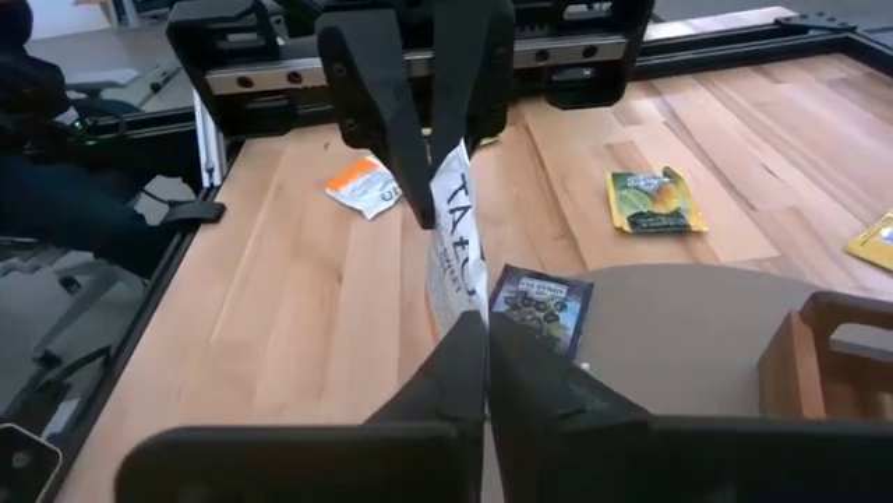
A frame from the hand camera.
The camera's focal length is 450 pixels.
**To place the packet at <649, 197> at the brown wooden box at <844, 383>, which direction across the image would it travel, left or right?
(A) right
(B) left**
(A) right

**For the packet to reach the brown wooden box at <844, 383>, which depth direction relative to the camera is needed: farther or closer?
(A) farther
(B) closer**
(B) closer

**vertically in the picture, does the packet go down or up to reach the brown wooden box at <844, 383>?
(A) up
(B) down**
(B) down

